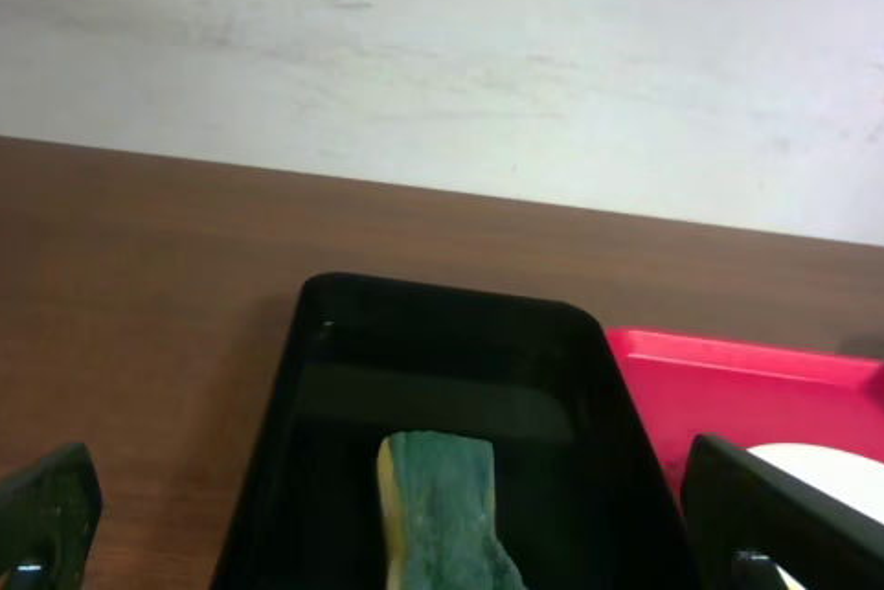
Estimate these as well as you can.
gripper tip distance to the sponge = 19 cm
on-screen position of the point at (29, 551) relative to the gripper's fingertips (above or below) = below
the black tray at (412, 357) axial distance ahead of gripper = 24 cm
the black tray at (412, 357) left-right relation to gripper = right
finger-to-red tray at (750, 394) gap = 39 cm
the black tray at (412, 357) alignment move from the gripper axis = right by 1 cm, down by 15 cm
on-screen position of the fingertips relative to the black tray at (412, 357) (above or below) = below
